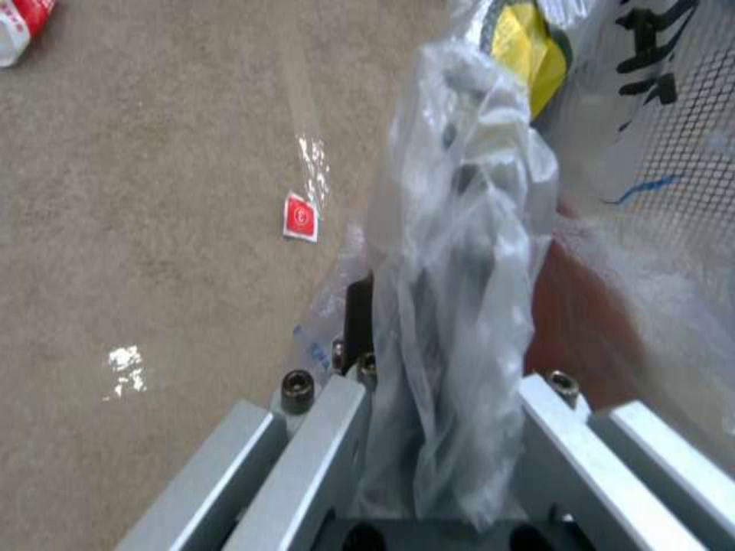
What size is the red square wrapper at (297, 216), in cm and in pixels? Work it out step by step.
Actual span ≈ 4.5 cm
Edge pixels: (284, 216), (317, 218)
Apparent span = √((317 − 284)² + (218 − 216)²) = 33 px
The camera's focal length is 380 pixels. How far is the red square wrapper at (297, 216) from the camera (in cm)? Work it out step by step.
Depth = focal length × actual span ÷ apparent span = 380 × 4.5 ÷ 33 = 51.8 cm
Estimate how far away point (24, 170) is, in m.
0.433
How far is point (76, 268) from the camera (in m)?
0.415
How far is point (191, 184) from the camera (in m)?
0.490
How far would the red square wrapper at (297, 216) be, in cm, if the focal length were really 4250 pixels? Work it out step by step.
Depth = focal length × actual span ÷ apparent span = 4250 × 4.5 ÷ 33 = 579.5 cm
